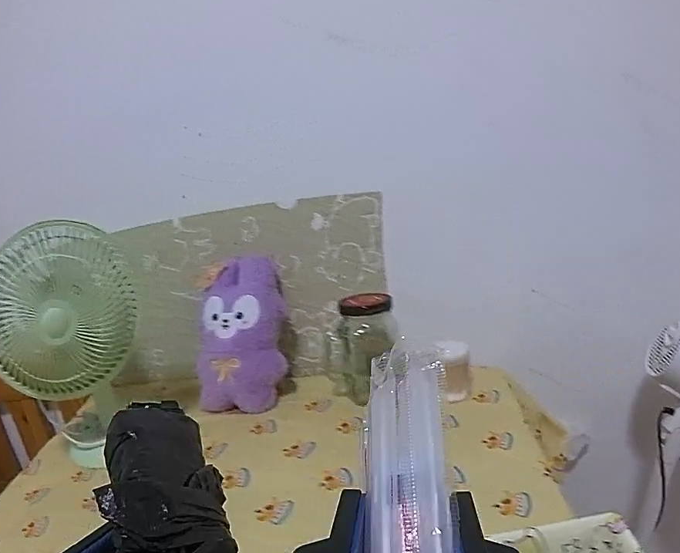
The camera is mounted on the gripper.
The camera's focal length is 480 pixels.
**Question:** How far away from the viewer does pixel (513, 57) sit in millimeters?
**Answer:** 638

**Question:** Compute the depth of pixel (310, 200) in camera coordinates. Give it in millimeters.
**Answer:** 715

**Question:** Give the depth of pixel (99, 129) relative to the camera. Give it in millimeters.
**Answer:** 713

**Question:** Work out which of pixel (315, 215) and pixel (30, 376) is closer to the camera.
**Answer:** pixel (30, 376)

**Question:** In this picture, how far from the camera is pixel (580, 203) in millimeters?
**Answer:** 670

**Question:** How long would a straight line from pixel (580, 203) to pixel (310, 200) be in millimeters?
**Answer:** 412

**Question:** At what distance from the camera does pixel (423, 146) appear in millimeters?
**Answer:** 682

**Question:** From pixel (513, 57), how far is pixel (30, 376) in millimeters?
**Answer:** 781

